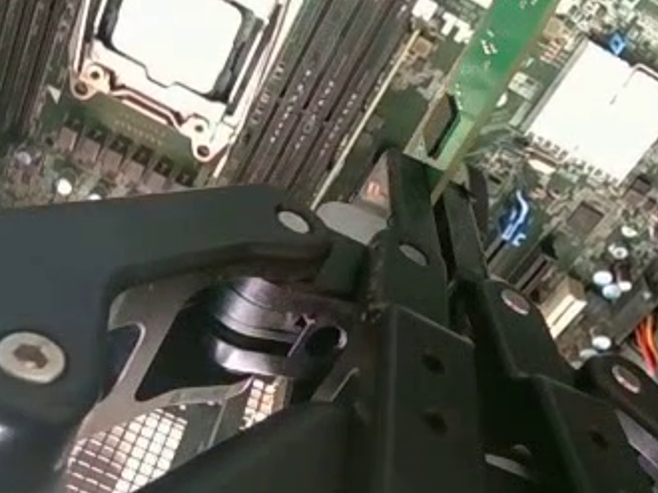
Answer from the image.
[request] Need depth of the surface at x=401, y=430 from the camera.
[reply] Somewhere near 8.1 centimetres.
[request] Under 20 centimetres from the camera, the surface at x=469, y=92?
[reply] Yes
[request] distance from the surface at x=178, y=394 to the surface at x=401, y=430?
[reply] Around 3.9 centimetres, point to point.
